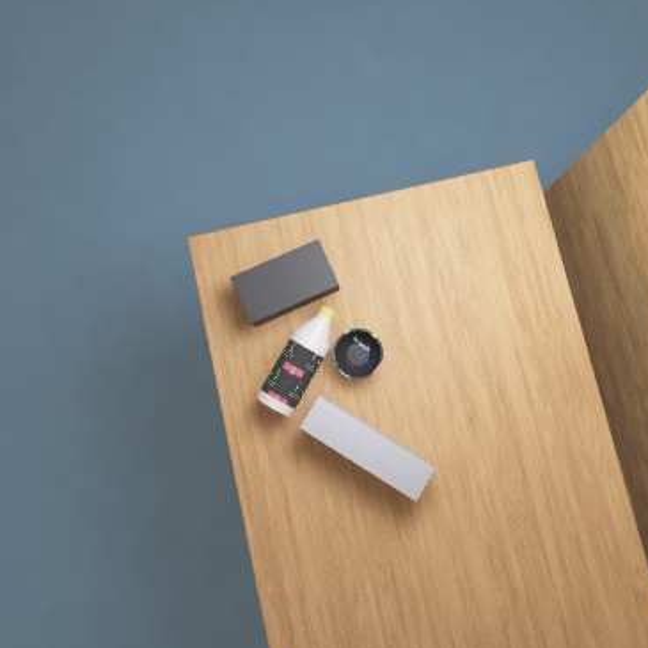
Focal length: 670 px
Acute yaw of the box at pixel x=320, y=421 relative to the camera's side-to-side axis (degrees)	32°
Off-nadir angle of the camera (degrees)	5°
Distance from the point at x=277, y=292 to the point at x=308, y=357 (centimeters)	11.8 cm
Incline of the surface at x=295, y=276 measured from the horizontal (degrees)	0°
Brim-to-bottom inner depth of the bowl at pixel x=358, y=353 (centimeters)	3.2 cm
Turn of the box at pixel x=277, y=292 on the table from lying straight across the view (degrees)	24°
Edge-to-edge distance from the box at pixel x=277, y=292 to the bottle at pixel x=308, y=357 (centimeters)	1.4 cm
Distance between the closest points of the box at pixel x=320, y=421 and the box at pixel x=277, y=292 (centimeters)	15.1 cm
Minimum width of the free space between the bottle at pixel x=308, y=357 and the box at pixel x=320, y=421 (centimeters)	2.3 cm
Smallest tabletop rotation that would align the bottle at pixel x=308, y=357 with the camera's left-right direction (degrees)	60°
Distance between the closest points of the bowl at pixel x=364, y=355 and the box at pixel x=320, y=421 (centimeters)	4.9 cm
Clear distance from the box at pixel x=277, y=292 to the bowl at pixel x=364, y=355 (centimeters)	7.2 cm
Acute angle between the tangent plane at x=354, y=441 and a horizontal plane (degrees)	0°
